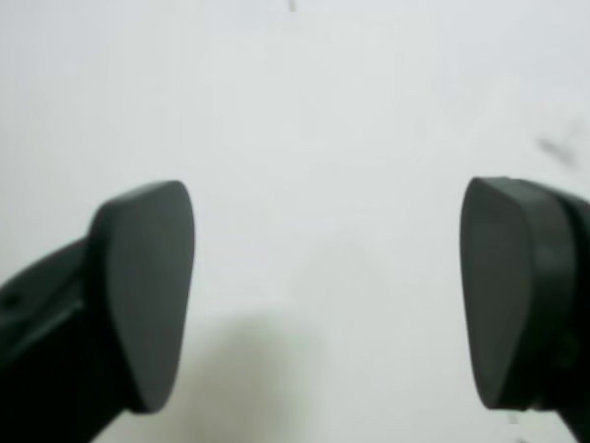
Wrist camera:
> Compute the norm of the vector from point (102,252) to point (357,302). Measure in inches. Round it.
Approx. 4 inches
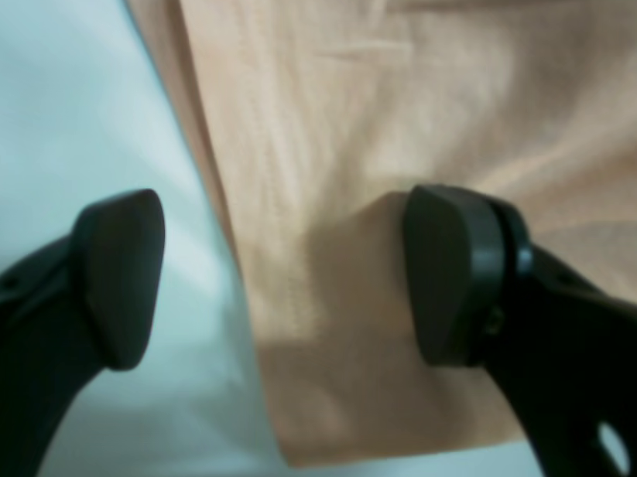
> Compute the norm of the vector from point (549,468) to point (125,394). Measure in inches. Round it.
Approx. 5 inches
